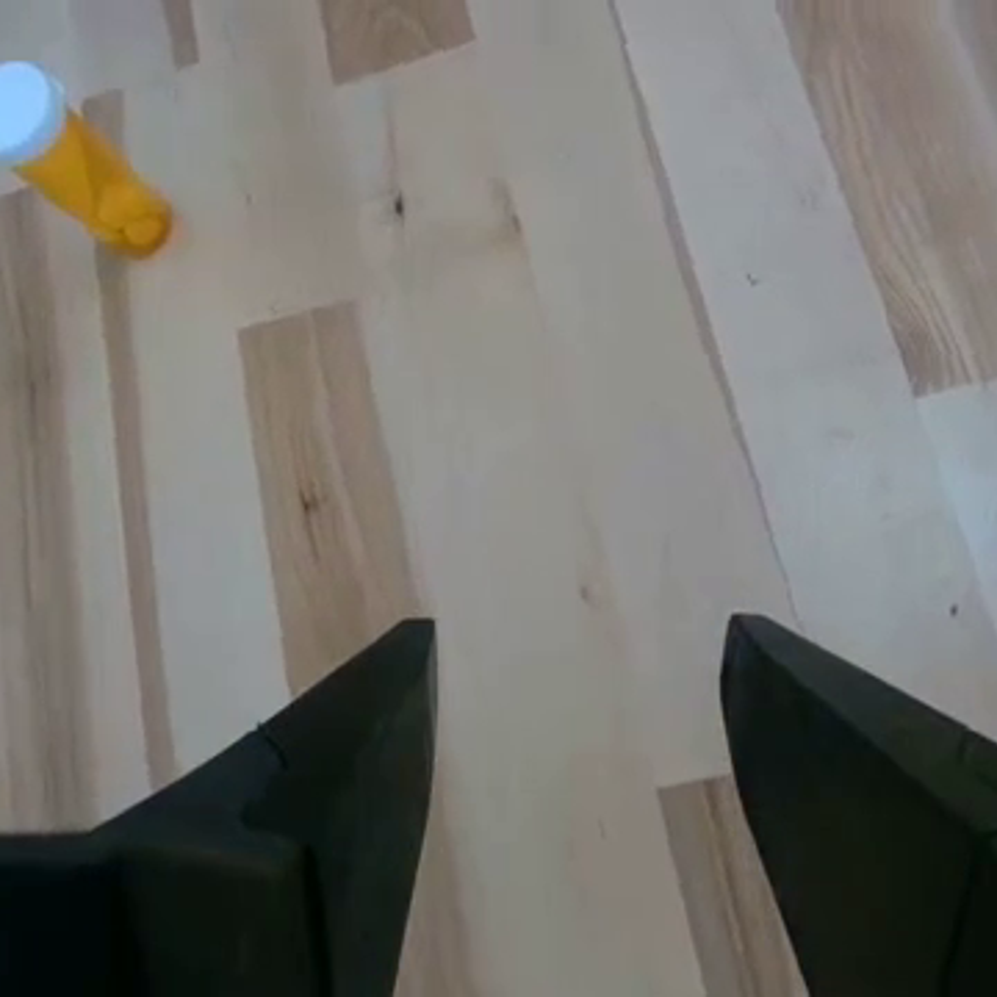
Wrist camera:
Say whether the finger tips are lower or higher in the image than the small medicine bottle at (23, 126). Lower
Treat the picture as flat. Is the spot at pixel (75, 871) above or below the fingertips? Below
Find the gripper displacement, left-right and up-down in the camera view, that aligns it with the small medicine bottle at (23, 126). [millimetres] Left by 131 mm, up by 66 mm
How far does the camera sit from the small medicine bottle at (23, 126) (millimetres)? 225 mm
